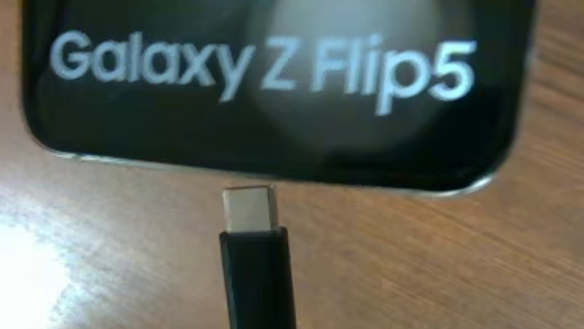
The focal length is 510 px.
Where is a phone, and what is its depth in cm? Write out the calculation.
Pixel: (324, 69)
Edges: (22, 75), (525, 75)
Size in the image = 525 - 22 = 503 px
Physical size ≈ 6.8 cm
Distance = focal length × physical size / size in the image = 510 × 6.8 / 503 = 6.9 cm
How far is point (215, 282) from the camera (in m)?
0.306
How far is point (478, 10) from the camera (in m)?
0.058
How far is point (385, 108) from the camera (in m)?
0.062
